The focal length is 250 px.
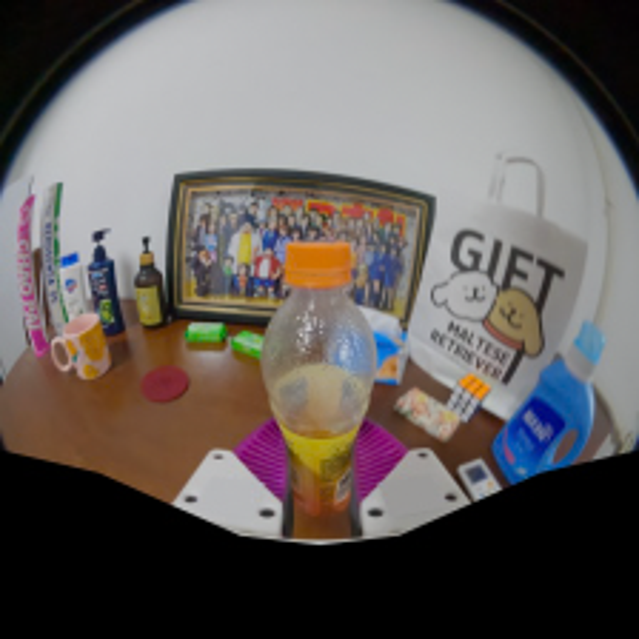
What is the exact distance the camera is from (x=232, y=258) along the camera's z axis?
0.519m

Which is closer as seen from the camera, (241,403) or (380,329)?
(241,403)

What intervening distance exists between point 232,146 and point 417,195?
46.5 cm

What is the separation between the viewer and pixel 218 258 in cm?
51.7

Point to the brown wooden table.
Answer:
[144,443]

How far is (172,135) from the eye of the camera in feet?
1.437

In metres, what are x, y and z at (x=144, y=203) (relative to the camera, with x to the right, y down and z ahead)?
(-0.499, -0.321, 0.508)

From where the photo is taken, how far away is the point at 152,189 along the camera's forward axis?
0.496 m

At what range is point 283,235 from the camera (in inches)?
20.26

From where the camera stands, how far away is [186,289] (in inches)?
20.91

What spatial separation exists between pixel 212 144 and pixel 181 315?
0.446 meters

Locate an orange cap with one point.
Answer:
[318, 266]

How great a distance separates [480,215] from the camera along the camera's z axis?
0.334 m

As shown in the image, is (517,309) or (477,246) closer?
(517,309)

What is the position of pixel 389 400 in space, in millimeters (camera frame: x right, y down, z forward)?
(112, 135, 383)

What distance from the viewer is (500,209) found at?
299mm

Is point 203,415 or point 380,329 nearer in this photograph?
point 203,415

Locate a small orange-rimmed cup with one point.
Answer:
(81,349)

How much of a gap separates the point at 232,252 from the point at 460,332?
0.493 metres

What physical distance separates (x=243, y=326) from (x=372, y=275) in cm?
31.7

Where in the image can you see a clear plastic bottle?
(320, 372)
